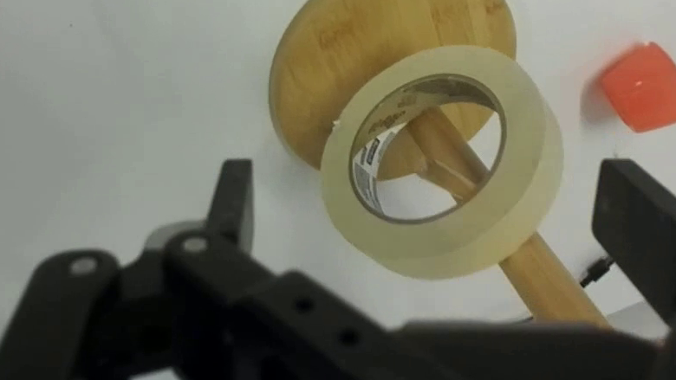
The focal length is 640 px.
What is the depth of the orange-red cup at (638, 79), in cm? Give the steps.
Real size ~ 5.7 cm
Edges: (620, 55), (672, 124)
Size in pixels = sqrt((672 - 620)**2 + (124 - 55)**2) = 86 px
Depth = focal length * real size / size in pixels = 640 * 5.7 / 86 = 42.4 cm
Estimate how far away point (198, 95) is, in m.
0.39
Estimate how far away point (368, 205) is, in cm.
30.6
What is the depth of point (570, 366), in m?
0.09
